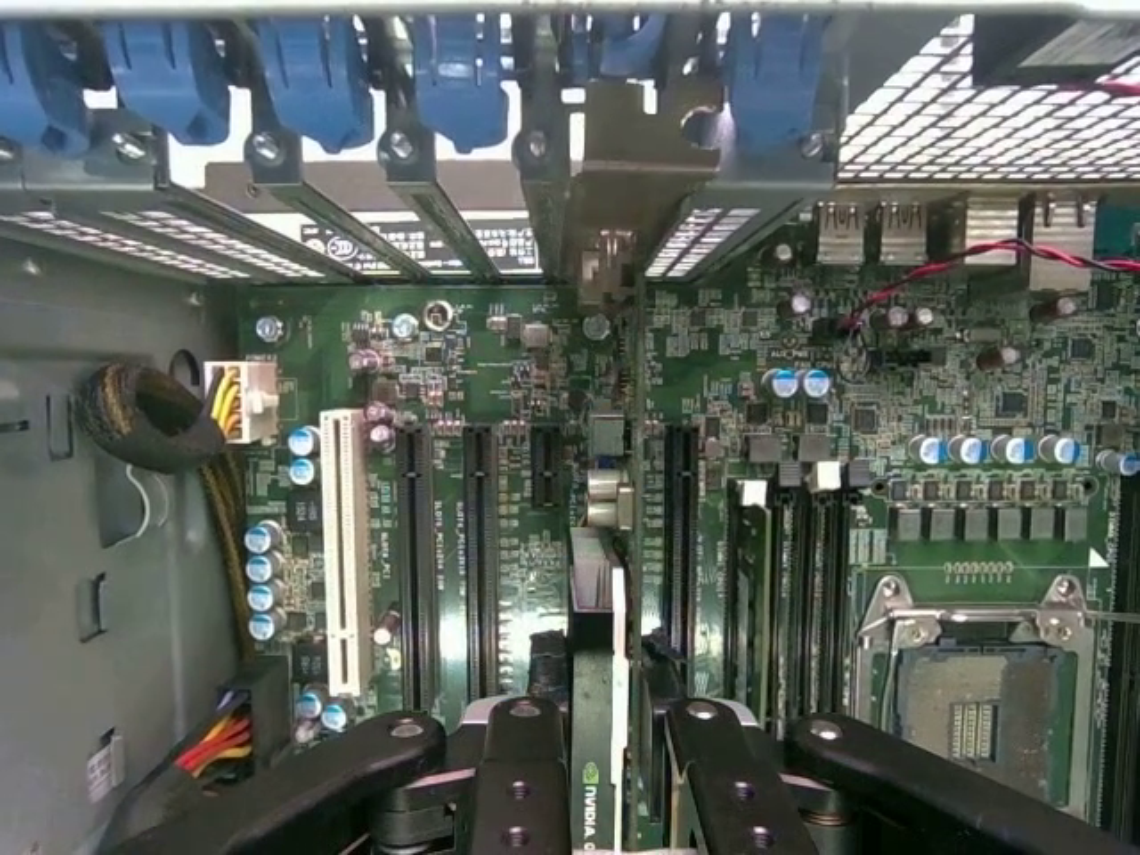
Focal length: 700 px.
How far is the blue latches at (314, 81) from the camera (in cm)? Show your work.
Real size ≈ 1.3 cm
Endpoints: (270, 94), (364, 67)
Size in the image = √((364 - 270)² + (94 - 67)²) = 98 px
Depth = focal length · real size / size in the image = 700 · 1.3 / 98 = 9.3 cm
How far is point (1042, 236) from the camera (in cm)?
18.4
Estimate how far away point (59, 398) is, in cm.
15.1
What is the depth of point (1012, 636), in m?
0.22
